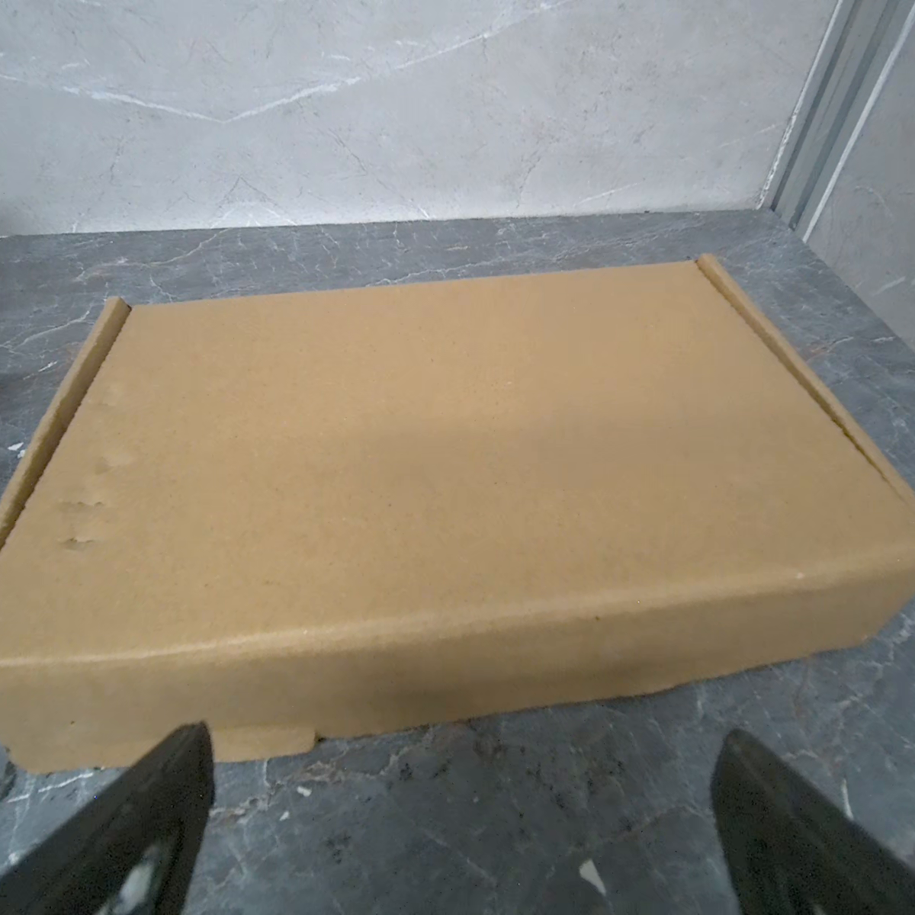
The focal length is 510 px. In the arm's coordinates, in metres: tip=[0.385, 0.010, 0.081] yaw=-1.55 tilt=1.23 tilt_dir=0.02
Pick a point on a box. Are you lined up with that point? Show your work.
Box: at (390, 506)
Where the gripper would land if lowered straight down: (456, 834)
Error right in the picture ≈ -0.020 m
Error up in the picture ≈ 0.068 m
Picture right, in the arm's axes = (cos(yaw), sin(yaw)) = (cos(-1.55), sin(-1.55)) = (0.021, -1.000)
Picture up, in the arm's axes = (-sin(yaw), cos(yaw)) = (1.000, 0.021)
Move = error right × picture right + error up × picture up = -0.020 × (0.021, -1.000) + 0.068 × (1.000, 0.021) = (0.068, 0.021) m
Goal = tip + move = (0.385, 0.010) + (0.068, 0.021) = (0.453, 0.031) m
Length of the move = √(0.068² + 0.021²) = 0.071 m
Lined up (within 0.02 m)? 0.071 ≥ 0.02, so no
